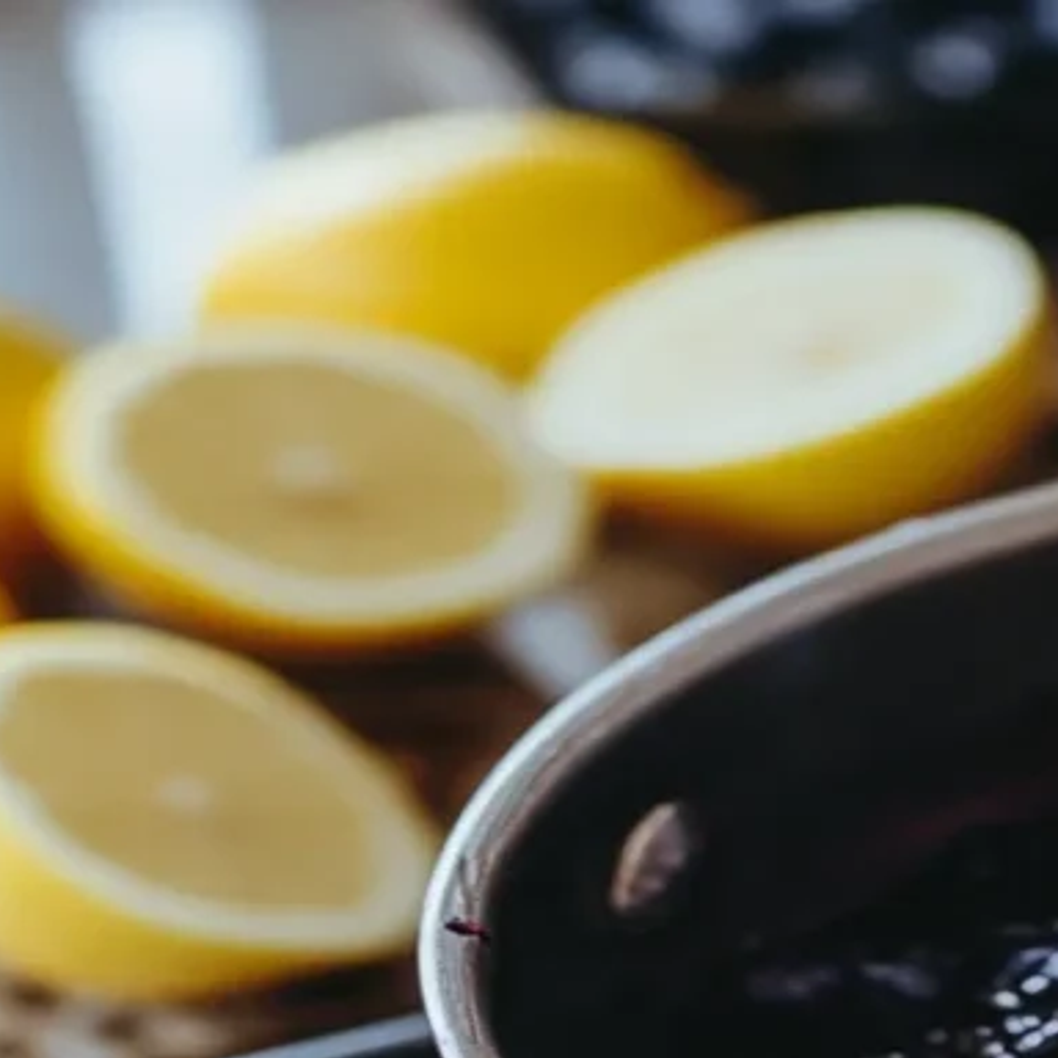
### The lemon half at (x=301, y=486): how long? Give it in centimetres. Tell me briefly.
In real life, the lemon half at (x=301, y=486) is about 5.8 centimeters long.

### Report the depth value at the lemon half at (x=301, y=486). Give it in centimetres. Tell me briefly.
In this image, the depth of the lemon half at (x=301, y=486) is roughly 58.2 centimeters.

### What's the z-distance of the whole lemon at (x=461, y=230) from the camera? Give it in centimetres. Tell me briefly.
The whole lemon at (x=461, y=230) has a depth from the camera of 63.1 centimeters.

